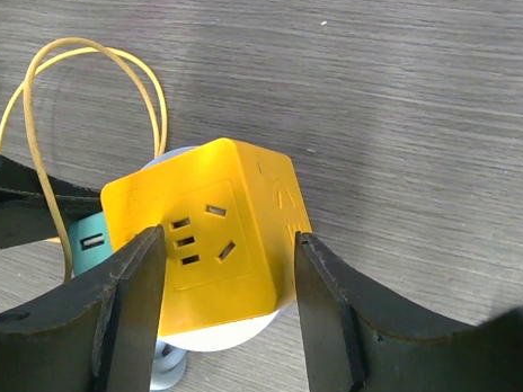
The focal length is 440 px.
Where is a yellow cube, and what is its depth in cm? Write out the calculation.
Location: (225, 197)
Edges: (186, 152), (235, 320)
Size in pixels = √((235 - 186)² + (320 - 152)²) = 175 px
Physical size ≈ 5.7 cm
Distance = focal length × physical size / size in pixels = 440 × 5.7 / 175 = 14.3 cm
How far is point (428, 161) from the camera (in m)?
0.206
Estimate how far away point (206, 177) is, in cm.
14.6
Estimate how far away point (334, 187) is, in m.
0.222
